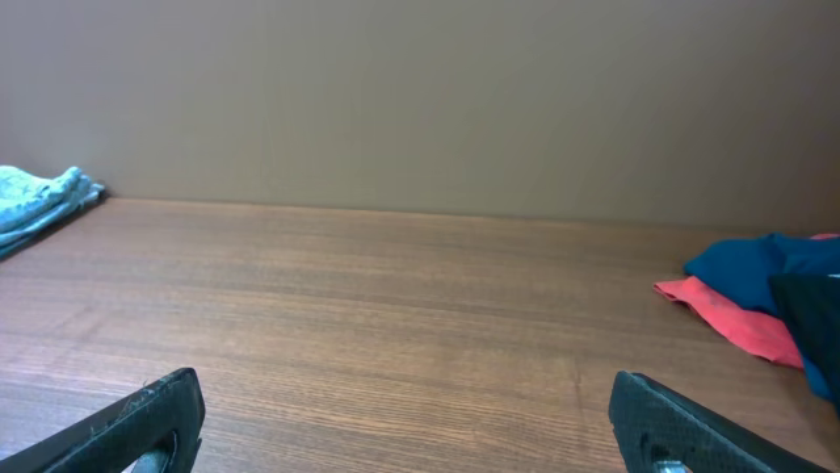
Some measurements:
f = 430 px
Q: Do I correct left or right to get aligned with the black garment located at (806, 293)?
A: Should be right.
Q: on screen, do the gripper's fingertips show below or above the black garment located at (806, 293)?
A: In the frame, the gripper's fingertips are below the black garment located at (806, 293).
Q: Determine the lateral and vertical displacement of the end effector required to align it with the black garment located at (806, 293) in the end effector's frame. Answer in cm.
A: The gripper should go 33.3 cm right and 12.4 cm down.
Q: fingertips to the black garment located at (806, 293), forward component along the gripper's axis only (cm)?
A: About 23.9 cm along the axis.
